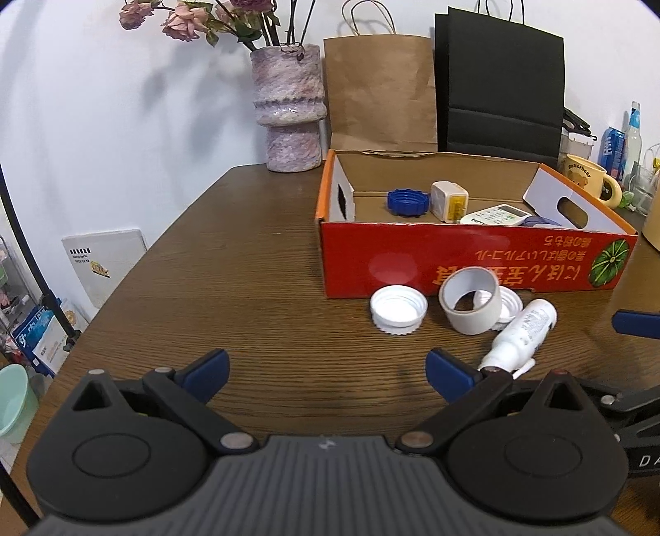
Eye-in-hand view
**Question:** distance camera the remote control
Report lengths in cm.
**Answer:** Approximately 32.1 centimeters.

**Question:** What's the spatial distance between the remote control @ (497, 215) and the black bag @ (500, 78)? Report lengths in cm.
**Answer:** Around 30.4 centimeters, point to point.

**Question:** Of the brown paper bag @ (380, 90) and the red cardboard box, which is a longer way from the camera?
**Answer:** The brown paper bag is further away.

